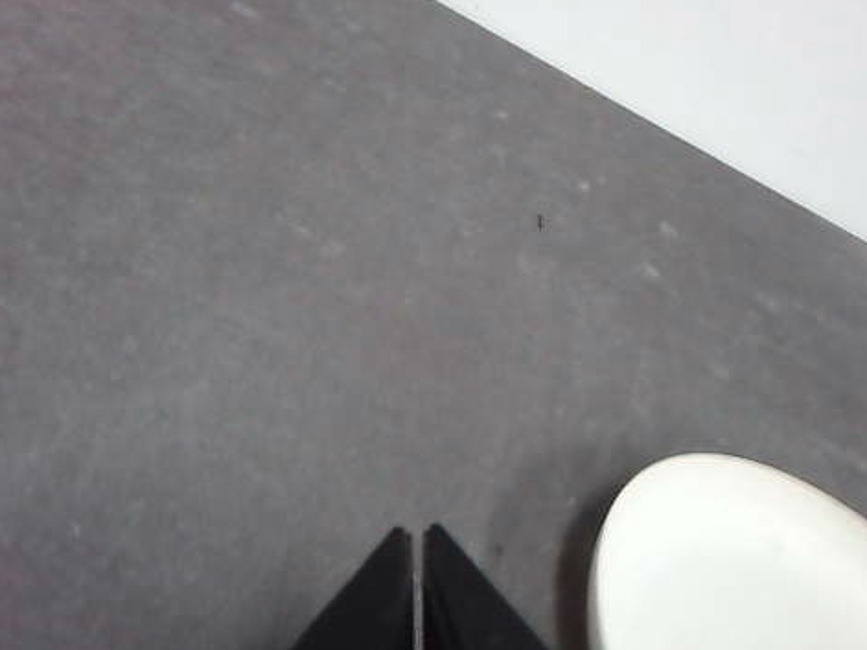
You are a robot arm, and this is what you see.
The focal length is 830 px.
lateral gap from the gripper to the white plate @ x=774, y=626:
right: 13.4 cm
the white plate @ x=774, y=626 along-axis distance ahead of gripper:
15.8 cm
